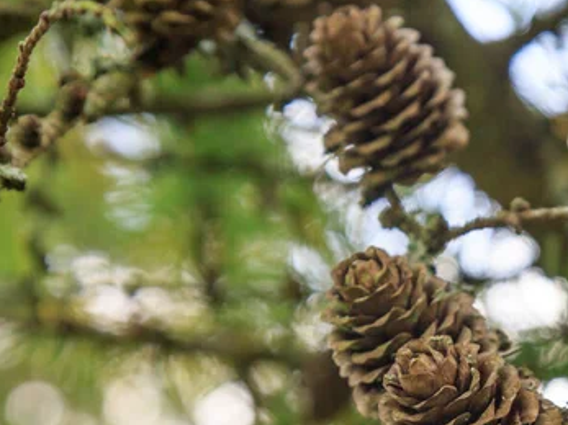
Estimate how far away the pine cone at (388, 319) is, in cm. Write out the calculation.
Edge pixels: (334, 363), (469, 295)
Real span ~ 2.5 cm
Span in pixels = sqrt((469 - 334)**2 + (363 - 295)**2) = 151 px
Focal length ~ 2430 px
Distance from the camera = focal length * real span / span in pixels = 2430 * 2.5 / 151 = 40.2 cm
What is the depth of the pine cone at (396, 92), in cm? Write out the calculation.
Edge pixels: (341, 6), (422, 180)
Real span ~ 3.3 cm
Span in pixels = sqrt((422 - 341)**2 + (180 - 6)**2) = 192 px
Distance from the camera = focal length * real span / span in pixels = 2430 * 3.3 / 192 = 41.8 cm
